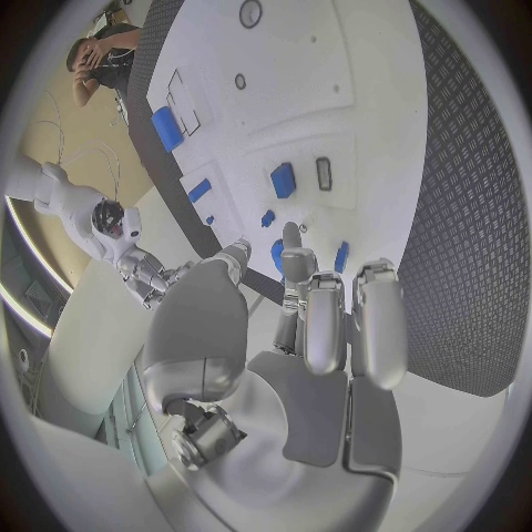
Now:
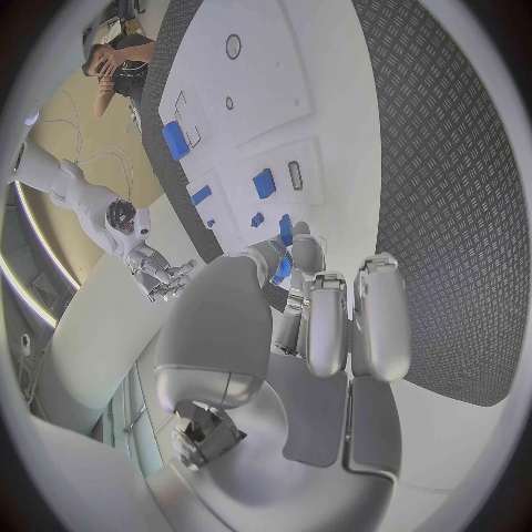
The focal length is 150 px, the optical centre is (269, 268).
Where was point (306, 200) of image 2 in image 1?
[334, 202]
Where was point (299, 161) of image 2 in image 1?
[331, 158]
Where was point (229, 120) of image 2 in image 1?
[239, 102]
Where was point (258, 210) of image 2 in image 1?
[270, 208]
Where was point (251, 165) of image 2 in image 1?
[265, 158]
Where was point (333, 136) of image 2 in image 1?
[375, 136]
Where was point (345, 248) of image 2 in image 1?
[369, 254]
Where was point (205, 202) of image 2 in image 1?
[204, 197]
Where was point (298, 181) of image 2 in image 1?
[327, 180]
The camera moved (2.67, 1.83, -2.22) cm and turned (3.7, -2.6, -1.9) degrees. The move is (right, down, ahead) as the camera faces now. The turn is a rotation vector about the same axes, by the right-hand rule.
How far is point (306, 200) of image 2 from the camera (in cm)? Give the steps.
In image 1: (334, 202)
Lens distortion: too large to triangulate
Depth by eye: about 14.3 cm
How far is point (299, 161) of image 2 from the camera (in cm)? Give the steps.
In image 1: (331, 158)
Lens distortion: too large to triangulate
Depth by eye: about 12.2 cm
